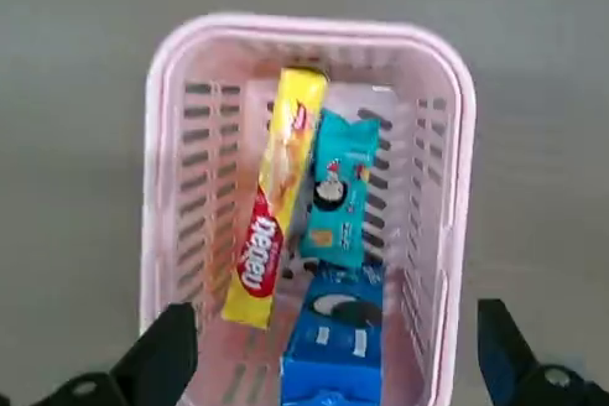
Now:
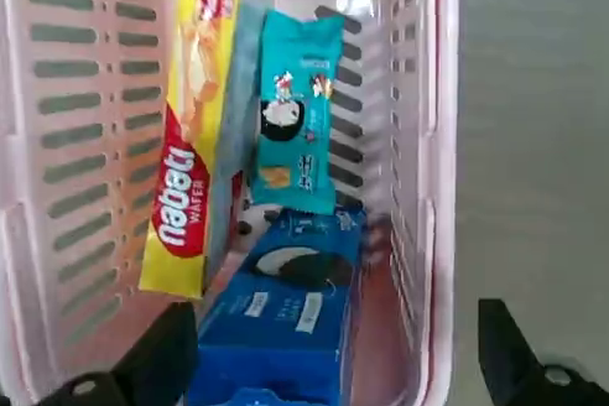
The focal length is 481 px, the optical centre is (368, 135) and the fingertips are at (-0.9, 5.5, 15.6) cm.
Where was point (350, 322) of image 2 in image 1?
[383, 351]
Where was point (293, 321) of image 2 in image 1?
[351, 348]
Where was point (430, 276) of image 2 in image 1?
[441, 324]
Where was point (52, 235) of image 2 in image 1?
[178, 277]
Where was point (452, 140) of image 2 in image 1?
[464, 232]
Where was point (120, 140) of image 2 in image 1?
[213, 206]
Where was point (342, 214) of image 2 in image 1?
[367, 268]
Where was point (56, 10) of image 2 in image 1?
[194, 119]
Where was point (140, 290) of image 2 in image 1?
[220, 319]
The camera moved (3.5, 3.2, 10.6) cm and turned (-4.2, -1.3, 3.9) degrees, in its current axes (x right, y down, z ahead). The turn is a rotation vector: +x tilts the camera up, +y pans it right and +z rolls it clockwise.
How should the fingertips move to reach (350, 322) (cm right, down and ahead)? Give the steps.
In image 1: (383, 351)
Lens distortion: small
Without the rotation = (383, 351) rotated by (4.2, 1.3, -3.9) degrees = (406, 308)
Shift in x = 406 - 350 = 56 px
Pixels from centre = 406 - 368 = 38 px
Depth = (focal length * move right - pixels from centre * move ahead) / shift = (481 * 3.5 - 38 * 10.6) / 56 = (1683.5 - 402.8) / 56 = 1280.7 / 56 = 22.9 cm
Right of the camera = (x - centre x) * depth / focal length = (350 - 368) * 22.9 / 481 = -0.9 cm
Down from the camera = (y - centre y) * depth / focal length = (322 - 135) * 22.9 / 481 = 8.9 cm
Offset = (right, down, depth) - fingertips = (-0.9, 8.9, 22.9) - (-0.9, 5.5, 15.6) = (0.0, 3.4, 7.3) cm
Between the fingers? no
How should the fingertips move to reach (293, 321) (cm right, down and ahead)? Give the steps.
In image 1: (351, 348)
Lens distortion: small
Without the rotation = (351, 348) rotated by (4.2, 1.3, -3.9) degrees = (375, 307)
Shift in x = 375 - 293 = 82 px
Pixels from centre = 375 - 368 = 7 px
Depth = (focal length * move right - pixels from centre * move ahead) / shift = (481 * 3.5 - 7 * 10.6) / 82 = (1683.5 - 74.2) / 82 = 1609.3 / 82 = 19.6 cm
Right of the camera = (x - centre x) * depth / focal length = (293 - 368) * 19.6 / 481 = -3.1 cm
Down from the camera = (y - centre y) * depth / focal length = (321 - 135) * 19.6 / 481 = 7.6 cm
Offset = (right, down, depth) - fingertips = (-3.1, 7.6, 19.6) - (-0.9, 5.5, 15.6) = (-2.2, 2.1, 4.0) cm
Between the fingers? no
